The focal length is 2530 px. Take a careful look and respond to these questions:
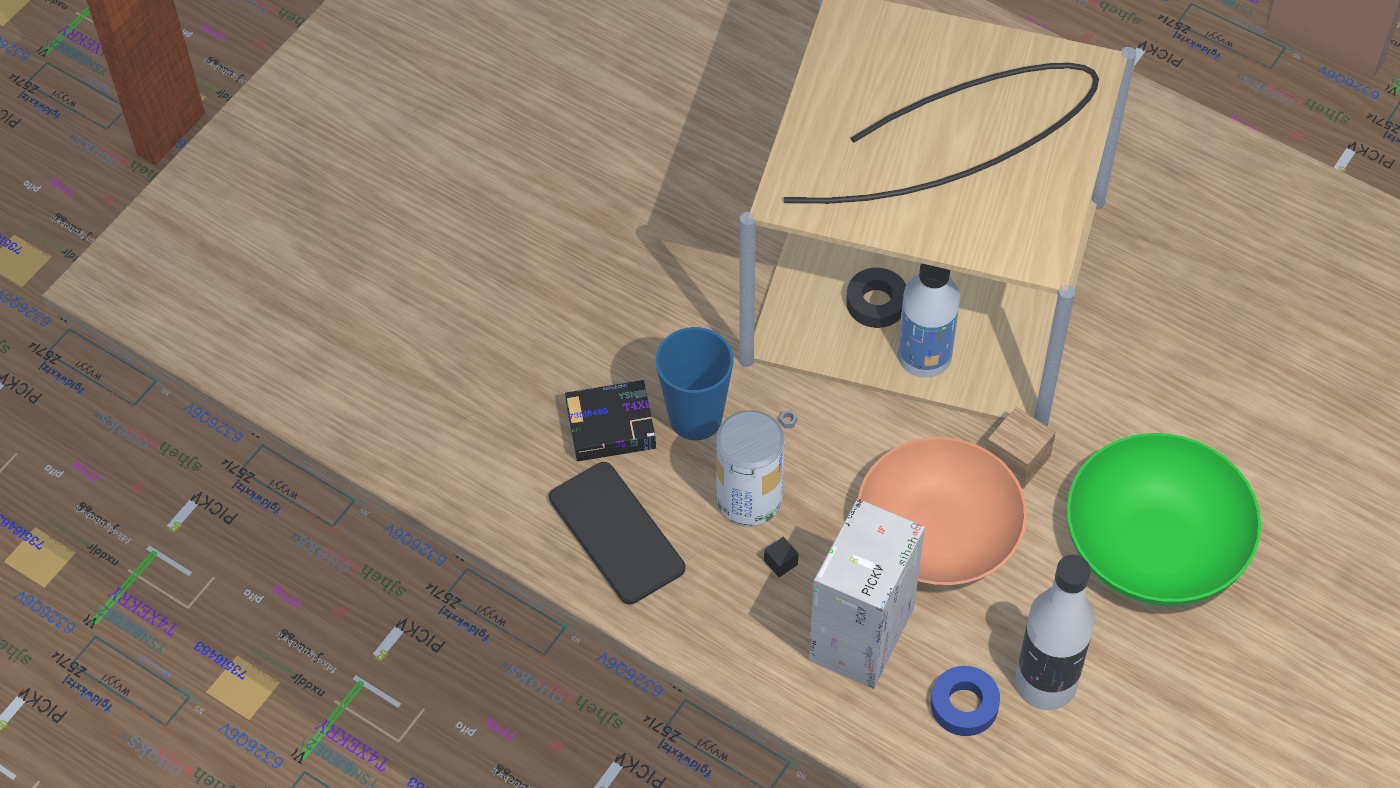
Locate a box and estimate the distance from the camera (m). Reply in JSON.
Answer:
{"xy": [865, 592], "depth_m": 2.303}

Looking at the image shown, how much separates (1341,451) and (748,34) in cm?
81.4

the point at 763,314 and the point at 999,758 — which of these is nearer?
the point at 999,758

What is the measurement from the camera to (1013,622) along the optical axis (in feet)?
8.12

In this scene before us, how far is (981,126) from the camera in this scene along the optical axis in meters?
2.48

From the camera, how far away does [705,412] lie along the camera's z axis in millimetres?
2531

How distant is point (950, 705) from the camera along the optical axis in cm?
240.7

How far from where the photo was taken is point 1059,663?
2.34 m

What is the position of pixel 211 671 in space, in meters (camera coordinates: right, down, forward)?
(-0.641, 0.364, 3.318)

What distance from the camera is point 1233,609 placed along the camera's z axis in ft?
8.13

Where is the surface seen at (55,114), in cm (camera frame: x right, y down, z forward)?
(-97.1, -42.1, 381.0)

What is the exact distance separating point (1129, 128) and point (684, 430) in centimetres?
63.2

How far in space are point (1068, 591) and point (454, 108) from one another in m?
0.96

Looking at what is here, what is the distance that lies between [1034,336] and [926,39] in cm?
33.6

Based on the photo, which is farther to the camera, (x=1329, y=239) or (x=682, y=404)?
(x=1329, y=239)

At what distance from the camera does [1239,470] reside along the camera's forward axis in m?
2.50

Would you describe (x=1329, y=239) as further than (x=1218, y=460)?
Yes

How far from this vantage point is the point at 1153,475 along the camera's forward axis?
2.54m
